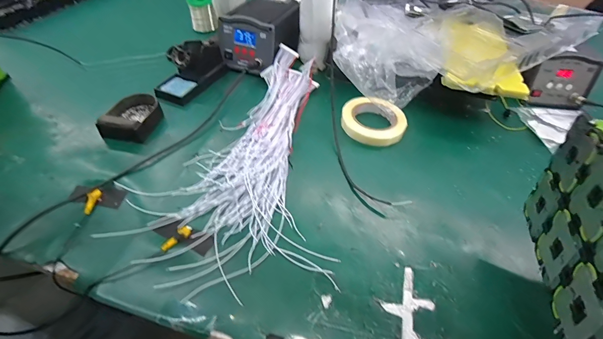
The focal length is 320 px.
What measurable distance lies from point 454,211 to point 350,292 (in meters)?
0.239

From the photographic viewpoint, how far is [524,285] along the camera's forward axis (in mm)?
392

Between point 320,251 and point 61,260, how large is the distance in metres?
0.320

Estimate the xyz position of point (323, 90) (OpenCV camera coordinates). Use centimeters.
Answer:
(4.5, -16.2, 64.4)

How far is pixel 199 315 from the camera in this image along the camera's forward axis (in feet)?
1.131

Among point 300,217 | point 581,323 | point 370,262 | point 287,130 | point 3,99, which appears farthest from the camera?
point 3,99

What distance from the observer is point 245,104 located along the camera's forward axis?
613 mm

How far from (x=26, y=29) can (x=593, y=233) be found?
1140 millimetres

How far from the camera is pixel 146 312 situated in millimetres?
351

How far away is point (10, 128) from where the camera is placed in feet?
1.813

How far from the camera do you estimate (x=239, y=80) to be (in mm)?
619

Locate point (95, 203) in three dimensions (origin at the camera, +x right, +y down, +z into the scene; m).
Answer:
(-0.287, 0.048, 0.439)

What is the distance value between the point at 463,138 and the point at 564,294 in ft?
1.147

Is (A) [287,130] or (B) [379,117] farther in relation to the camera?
(B) [379,117]

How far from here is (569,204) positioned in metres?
0.310

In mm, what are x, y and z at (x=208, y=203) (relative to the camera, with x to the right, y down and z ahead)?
(-130, 47, 438)

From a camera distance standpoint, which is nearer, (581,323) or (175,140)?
(581,323)

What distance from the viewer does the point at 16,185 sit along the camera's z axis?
1.511ft

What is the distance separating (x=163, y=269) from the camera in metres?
0.372

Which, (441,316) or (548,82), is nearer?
(441,316)

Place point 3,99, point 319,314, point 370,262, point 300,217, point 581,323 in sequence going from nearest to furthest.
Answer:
point 581,323, point 319,314, point 370,262, point 300,217, point 3,99

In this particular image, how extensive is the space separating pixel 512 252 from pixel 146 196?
0.520m

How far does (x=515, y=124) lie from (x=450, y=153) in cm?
16.7
